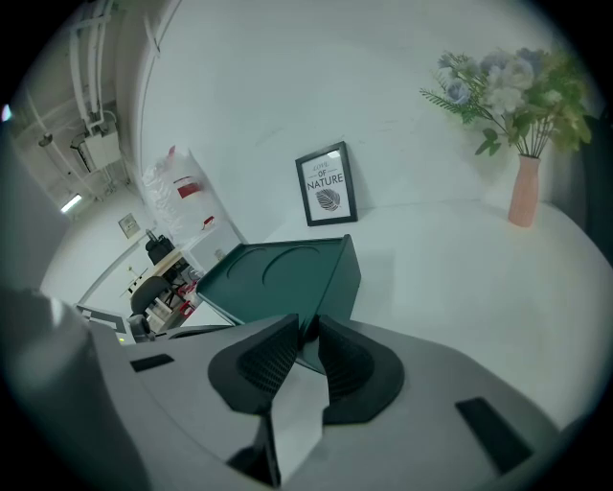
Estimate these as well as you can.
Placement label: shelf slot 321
(1) Is the point at column 281, row 198 at less than 1000 mm from the camera?
Solution: yes
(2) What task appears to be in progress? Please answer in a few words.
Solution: Gripping or moving a box-like object.
(3) Note to self: check how much farther the point at column 393, row 261 is from the camera than the green box near column 287, row 273. In mm, please.
Solution: 53 mm
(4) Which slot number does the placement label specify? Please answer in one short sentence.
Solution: The placement label specifies slot 321.
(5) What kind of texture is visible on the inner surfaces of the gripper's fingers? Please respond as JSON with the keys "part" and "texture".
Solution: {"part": "gripper fingers", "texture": "ridged"}
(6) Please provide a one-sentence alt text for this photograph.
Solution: A gripper with black fingers reaches toward a dark green box on a white surface, with a framed print and a vase of flowers nearby.
